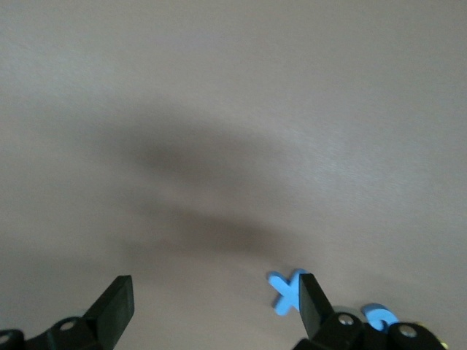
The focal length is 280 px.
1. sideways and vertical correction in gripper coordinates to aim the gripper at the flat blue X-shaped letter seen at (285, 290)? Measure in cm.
right by 5 centimeters; down by 3 centimeters
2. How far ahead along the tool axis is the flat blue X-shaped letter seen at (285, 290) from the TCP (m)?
0.04 meters
